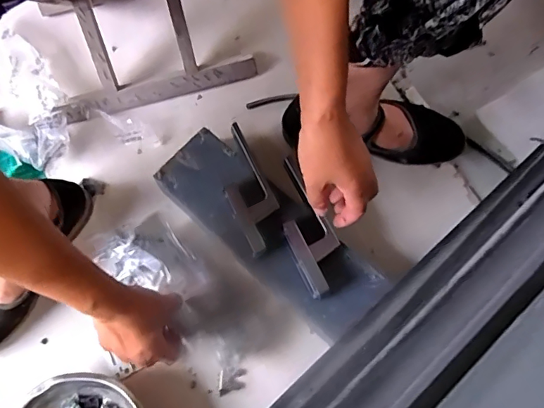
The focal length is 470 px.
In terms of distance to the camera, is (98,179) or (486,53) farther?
(486,53)

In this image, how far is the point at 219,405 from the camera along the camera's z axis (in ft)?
1.943

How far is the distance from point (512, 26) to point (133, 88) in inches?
24.05

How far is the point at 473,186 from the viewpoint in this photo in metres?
0.685

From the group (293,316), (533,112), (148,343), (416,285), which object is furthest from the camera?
(533,112)

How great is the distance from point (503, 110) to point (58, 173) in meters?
0.663

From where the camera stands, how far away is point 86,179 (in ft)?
2.214

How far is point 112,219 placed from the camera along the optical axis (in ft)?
2.206

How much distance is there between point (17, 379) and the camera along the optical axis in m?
0.597

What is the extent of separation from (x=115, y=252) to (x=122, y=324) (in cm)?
15.9

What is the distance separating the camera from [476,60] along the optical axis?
0.761m

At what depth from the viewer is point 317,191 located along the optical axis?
47.1cm

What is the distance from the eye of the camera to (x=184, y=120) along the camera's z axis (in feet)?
2.355

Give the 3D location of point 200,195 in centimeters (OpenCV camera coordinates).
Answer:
(-9.3, -1.2, 61.0)

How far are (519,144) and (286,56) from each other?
0.376 metres

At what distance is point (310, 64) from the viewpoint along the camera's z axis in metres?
0.395

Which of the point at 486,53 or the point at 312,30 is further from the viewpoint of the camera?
the point at 486,53

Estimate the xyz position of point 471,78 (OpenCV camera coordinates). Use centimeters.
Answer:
(30.5, -19.4, 73.8)

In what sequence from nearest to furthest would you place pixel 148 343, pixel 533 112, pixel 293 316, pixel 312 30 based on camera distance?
pixel 312 30 → pixel 148 343 → pixel 293 316 → pixel 533 112

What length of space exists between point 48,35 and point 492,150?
72.0 centimetres

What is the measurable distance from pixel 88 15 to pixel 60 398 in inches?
19.81

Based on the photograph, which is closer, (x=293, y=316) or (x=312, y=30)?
(x=312, y=30)

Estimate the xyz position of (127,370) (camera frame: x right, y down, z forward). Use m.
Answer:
(-0.185, 0.211, 0.600)
